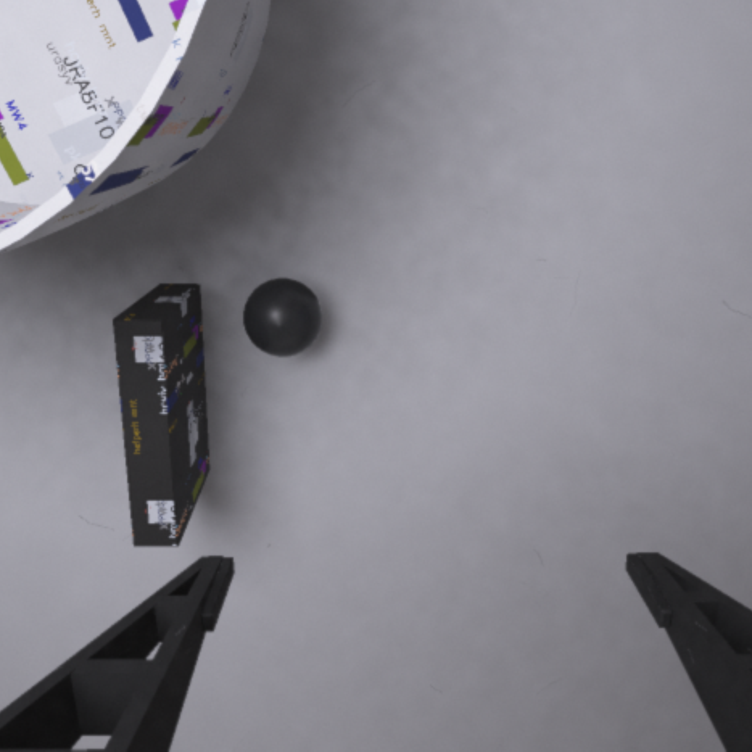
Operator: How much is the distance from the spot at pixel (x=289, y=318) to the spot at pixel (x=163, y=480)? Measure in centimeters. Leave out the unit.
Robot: 9.3
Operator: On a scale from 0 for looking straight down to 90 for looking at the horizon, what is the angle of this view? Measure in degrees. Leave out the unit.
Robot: 19
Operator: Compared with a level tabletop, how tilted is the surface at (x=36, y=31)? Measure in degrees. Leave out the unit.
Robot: 0
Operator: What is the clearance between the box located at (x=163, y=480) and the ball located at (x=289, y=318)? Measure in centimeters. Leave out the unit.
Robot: 2.4
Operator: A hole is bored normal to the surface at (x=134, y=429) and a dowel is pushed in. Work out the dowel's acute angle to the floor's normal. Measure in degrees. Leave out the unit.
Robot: 0
